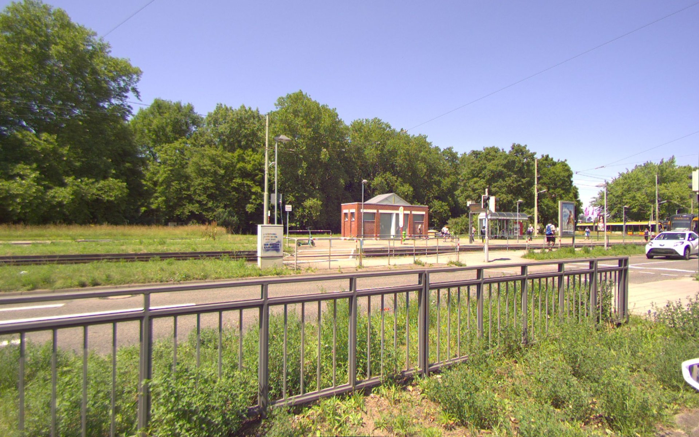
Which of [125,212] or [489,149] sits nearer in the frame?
[125,212]

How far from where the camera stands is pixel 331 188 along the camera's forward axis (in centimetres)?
5888

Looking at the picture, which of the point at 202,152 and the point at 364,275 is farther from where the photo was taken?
the point at 202,152

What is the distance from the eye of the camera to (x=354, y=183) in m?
66.2

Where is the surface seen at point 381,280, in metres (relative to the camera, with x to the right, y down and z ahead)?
(0.83, 1.61, 10.17)

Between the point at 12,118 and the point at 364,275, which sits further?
the point at 12,118

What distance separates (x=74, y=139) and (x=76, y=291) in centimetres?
3802

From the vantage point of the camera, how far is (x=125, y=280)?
9018 mm

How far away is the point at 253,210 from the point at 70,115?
23.0 m

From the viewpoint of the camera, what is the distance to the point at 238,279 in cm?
1028

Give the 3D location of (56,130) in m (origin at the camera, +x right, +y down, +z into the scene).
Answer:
(-30.38, -9.00, 36.88)

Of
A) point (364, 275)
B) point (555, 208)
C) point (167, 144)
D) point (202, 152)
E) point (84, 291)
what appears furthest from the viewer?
point (167, 144)

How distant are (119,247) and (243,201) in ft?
116

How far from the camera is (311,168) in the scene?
2298 inches

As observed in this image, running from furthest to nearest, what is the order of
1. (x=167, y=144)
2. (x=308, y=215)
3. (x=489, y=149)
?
(x=489, y=149) → (x=167, y=144) → (x=308, y=215)

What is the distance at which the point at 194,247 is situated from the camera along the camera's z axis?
18701 mm

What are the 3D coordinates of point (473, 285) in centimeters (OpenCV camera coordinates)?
(312, 158, 922)

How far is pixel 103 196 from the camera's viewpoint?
3615cm

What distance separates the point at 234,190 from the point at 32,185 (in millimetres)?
23072

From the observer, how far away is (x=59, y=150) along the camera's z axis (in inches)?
1365

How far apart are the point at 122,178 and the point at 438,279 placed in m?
43.3

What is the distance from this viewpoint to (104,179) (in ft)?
120

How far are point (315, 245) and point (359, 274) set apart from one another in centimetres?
1053
